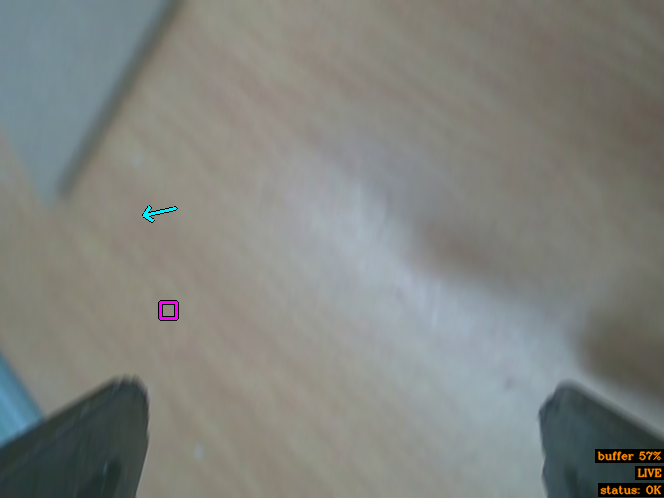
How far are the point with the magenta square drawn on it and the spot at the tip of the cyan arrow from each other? About 36mm.
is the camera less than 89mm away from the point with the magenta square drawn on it No.
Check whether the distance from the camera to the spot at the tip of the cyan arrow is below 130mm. No.
